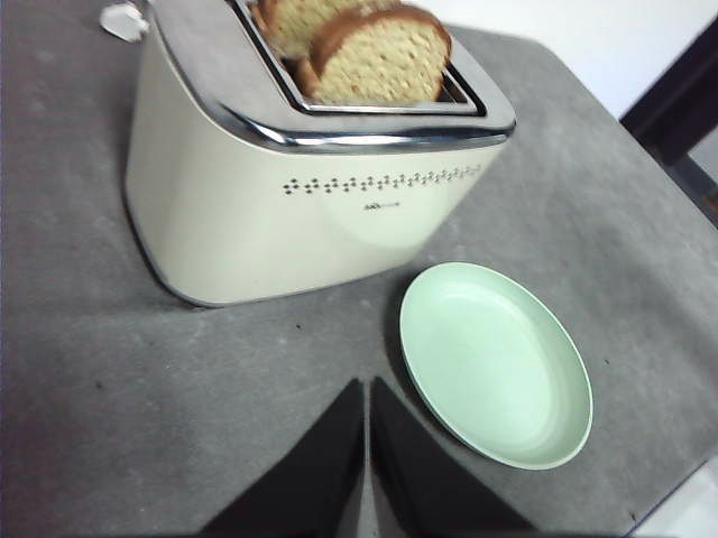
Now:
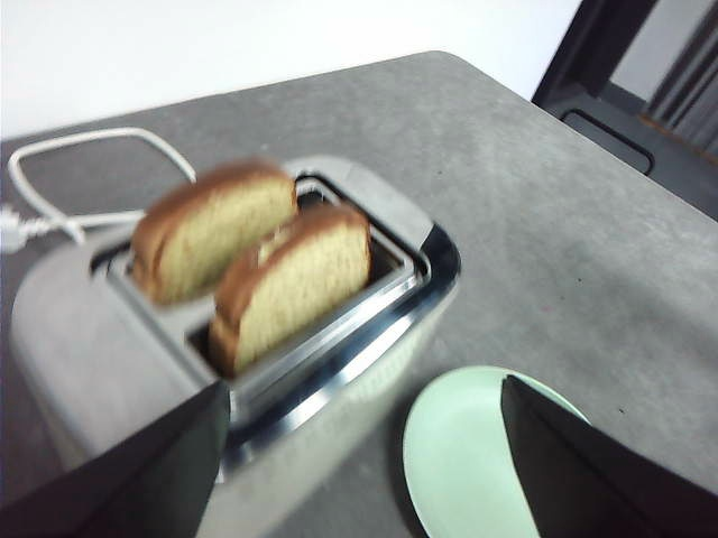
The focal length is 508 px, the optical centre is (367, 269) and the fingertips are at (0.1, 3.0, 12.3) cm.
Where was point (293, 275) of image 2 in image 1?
[380, 47]
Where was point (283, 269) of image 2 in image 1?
[374, 36]
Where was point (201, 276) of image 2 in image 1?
[301, 38]
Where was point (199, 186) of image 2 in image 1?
out of view
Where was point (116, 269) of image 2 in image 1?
[239, 1]
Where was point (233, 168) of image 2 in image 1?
out of view
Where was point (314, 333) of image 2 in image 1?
[380, 106]
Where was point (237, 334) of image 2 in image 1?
[320, 75]
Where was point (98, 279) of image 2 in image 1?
[225, 2]
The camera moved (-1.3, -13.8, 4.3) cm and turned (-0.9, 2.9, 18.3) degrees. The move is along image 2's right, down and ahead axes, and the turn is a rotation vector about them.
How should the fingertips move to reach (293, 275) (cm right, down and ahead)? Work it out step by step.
Match in image 1: (380, 47)
Lens distortion: small
Without the rotation = (380, 47) rotated by (0.9, -2.9, -18.3) degrees = (282, 48)
Shift in y = 48 - 275 = -227 px
Pixels from centre = 48 - 269 = -221 px
Depth = (focal length × move down - pixels from centre × move ahead) / shift = (508 × (-13.8) - (-221) × 4.3) / (-227) = (-7010.4 - (-950.3)) / (-227) = -6060.1 / (-227) = 26.7 cm
Right of the camera = (x - centre x) × depth / focal length = (293 - 367) × 26.7 / 508 = -3.9 cm
Down from the camera = (y - centre y) × depth / focal length = (275 - 269) × 26.7 / 508 = 0.3 cm
From the fingertips = (right, down, depth) - fingertips = (-3.9, 0.3, 26.7) - (0.1, 3.0, 12.3) = (-4.0, -2.7, 14.4) cm
Is that point where the fingertips would close? no
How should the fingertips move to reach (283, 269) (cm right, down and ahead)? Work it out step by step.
Match in image 1: (374, 36)
Lens distortion: small
Without the rotation = (374, 36) rotated by (0.9, -2.9, -18.3) degrees = (273, 39)
Shift in y = 39 - 269 = -230 px
Pixels from centre = 39 - 269 = -230 px
Depth = (focal length × move down - pixels from centre × move ahead) / shift = (508 × (-13.8) - (-230) × 4.3) / (-230) = (-7010.4 - (-989)) / (-230) = -6021.4 / (-230) = 26.2 cm
Right of the camera = (x - centre x) × depth / focal length = (283 - 367) × 26.2 / 508 = -4.3 cm
Down from the camera = (y - centre y) × depth / focal length = (269 - 269) × 26.2 / 508 = 0.0 cm
From the fingertips = (right, down, depth) - fingertips = (-4.3, 0.0, 26.2) - (0.1, 3.0, 12.3) = (-4.4, -3.0, 13.9) cm
Is that point where the fingertips would close? no
